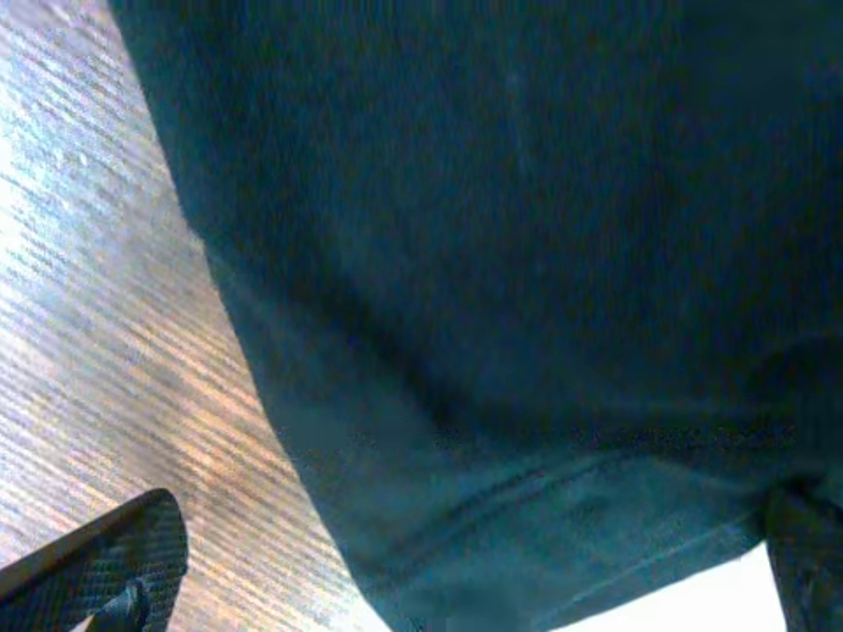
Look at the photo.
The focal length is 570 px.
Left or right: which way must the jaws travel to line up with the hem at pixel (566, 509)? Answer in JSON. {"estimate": "right"}
